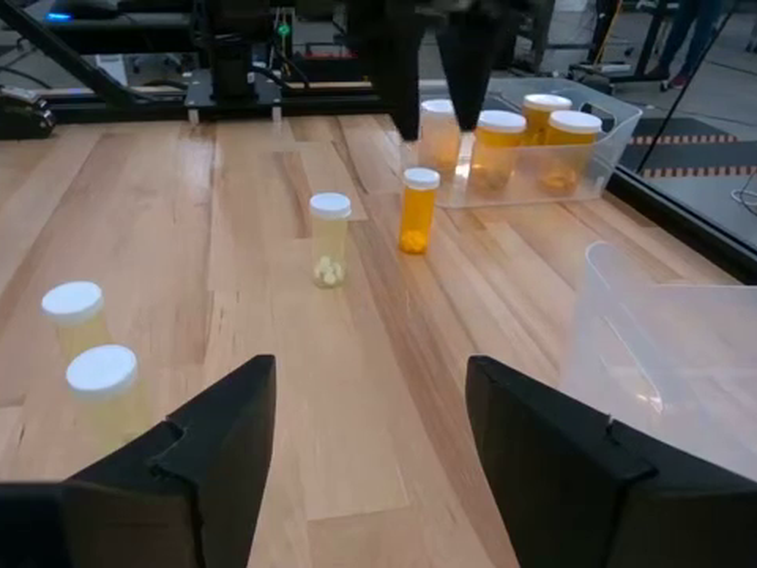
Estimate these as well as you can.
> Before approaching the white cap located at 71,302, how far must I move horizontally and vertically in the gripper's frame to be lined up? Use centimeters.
In the end effector's frame, pointing the fingers straight at the white cap located at 71,302 calls for a shift of 13.5 cm left and 3.7 cm down.
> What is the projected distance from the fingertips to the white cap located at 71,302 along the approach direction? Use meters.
About 0.129 m, forward only.
